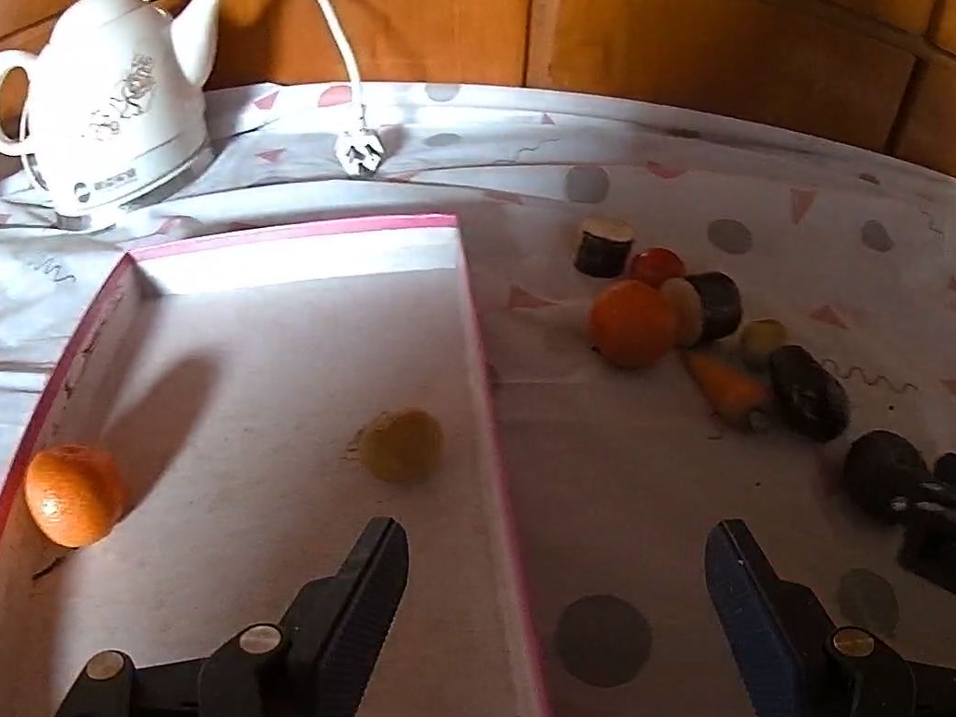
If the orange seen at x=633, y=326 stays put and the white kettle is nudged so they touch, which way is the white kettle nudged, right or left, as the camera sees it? Right
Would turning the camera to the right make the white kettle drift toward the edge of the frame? Yes
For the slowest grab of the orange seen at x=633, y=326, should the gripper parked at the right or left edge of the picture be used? Left
